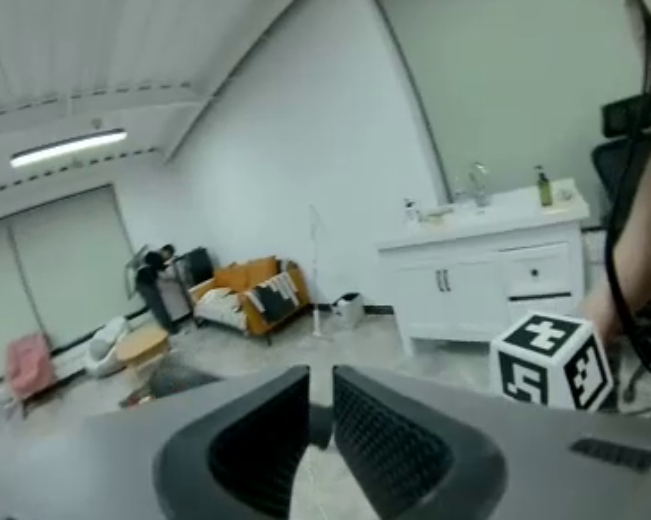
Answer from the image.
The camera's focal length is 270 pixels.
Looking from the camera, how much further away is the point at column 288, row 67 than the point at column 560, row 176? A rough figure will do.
0.7 m
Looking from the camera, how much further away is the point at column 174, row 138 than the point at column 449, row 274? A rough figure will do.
2.2 m
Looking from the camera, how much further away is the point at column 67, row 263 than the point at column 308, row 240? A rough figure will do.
0.6 m
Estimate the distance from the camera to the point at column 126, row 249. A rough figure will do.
3.8 m
